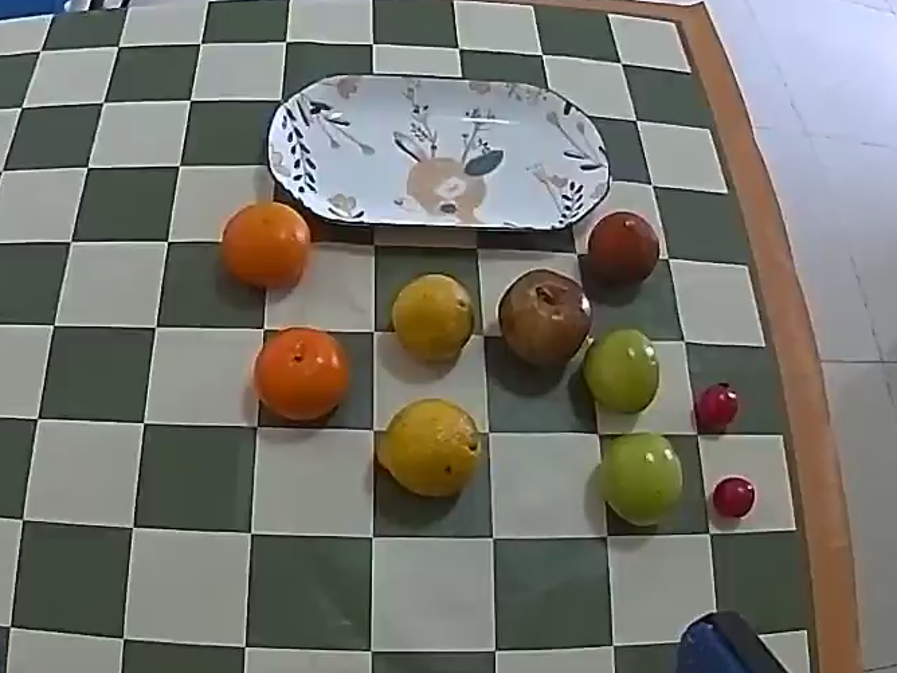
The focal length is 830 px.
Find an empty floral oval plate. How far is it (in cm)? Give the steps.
Location: (328, 110)
Opposite edges: (267, 147), (608, 158)
Size in the image = √((608 - 267)² + (158 - 147)²) = 341 px
True size ≈ 27.2 cm
Distance = focal length × true size / size in the image = 830 × 27.2 / 341 = 66.2 cm
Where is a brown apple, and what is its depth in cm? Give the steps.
Location: (545, 319)
Opposite edges: (544, 269), (544, 370)
Size in the image = 370 - 269 = 101 px
True size ≈ 6.8 cm
Distance = focal length × true size / size in the image = 830 × 6.8 / 101 = 55.9 cm
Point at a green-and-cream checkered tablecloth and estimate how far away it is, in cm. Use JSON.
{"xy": [59, 406], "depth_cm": 55.5}
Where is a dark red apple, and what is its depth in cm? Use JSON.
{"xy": [623, 247], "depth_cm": 55.9}
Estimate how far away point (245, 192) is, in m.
0.630
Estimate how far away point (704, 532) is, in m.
0.518
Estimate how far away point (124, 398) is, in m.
0.557
